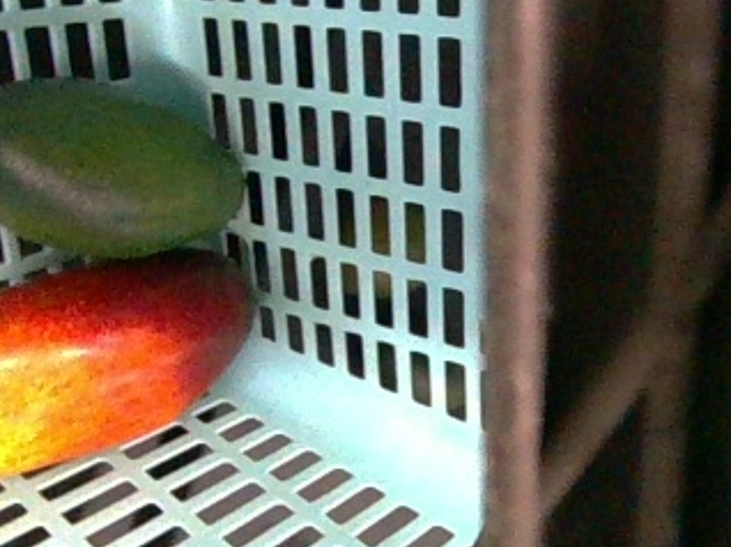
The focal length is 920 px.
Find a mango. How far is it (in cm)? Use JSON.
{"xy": [65, 364], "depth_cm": 26.3}
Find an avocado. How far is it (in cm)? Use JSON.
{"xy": [97, 171], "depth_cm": 26.2}
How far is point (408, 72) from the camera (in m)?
0.270
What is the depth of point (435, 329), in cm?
29.2
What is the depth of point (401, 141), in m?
0.279
